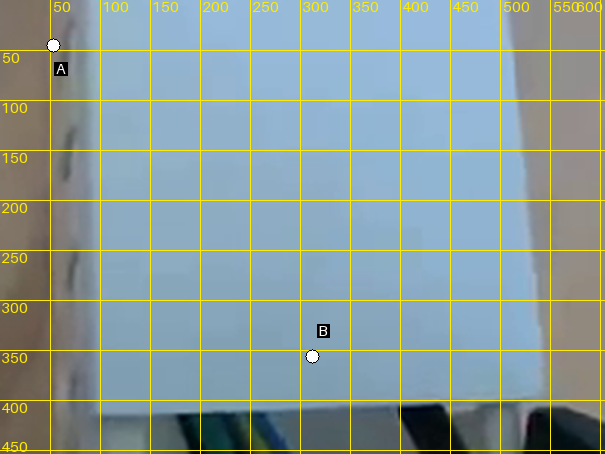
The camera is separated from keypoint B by 10.9 centimeters.
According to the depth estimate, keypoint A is 14.8 centimeters from the camera.
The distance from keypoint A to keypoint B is 7.2 centimeters.
